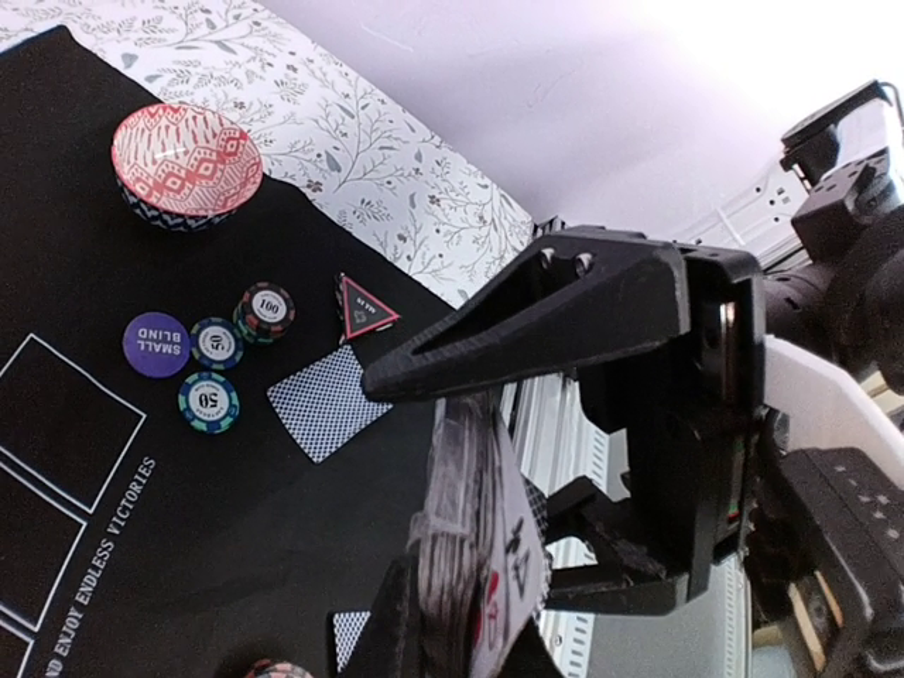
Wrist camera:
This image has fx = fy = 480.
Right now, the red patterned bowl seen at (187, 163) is 37.5 centimetres from the gripper tips.
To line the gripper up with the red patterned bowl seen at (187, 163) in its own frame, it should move 21.4 centimetres left and 6.8 centimetres up.
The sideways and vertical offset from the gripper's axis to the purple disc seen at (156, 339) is 19.1 centimetres left and 3.5 centimetres down.
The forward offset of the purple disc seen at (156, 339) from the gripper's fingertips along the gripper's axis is 18.3 centimetres.
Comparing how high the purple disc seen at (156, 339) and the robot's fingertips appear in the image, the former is higher.
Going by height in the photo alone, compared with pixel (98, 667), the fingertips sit higher.
